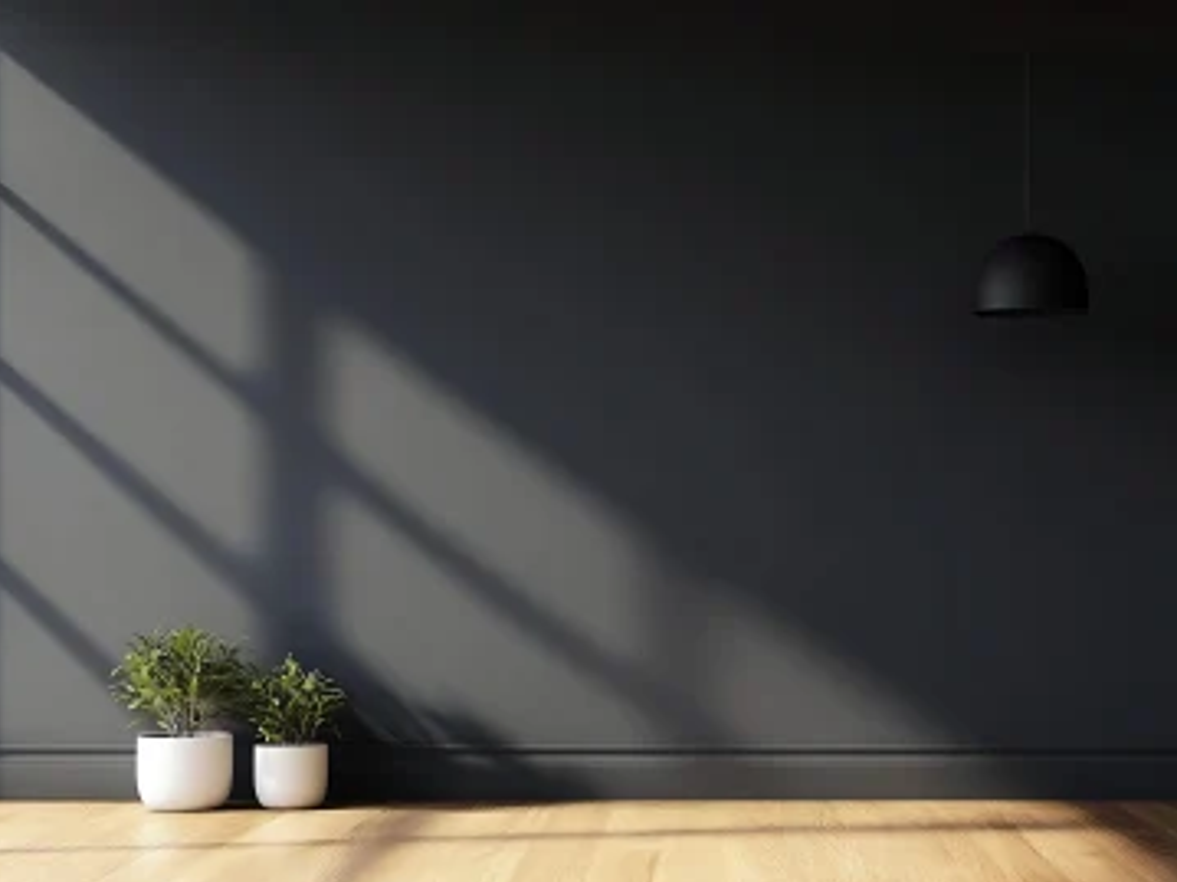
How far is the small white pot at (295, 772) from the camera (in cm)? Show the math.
Endpoints: (253, 775), (328, 775)
Physical size ~ 22.9 cm
Size in pixels = 328 - 253 = 75 px
Focal length ~ 2110 px
Distance = focal length * physical size / size in pixels = 2110 * 22.9 / 75 = 644.3 cm
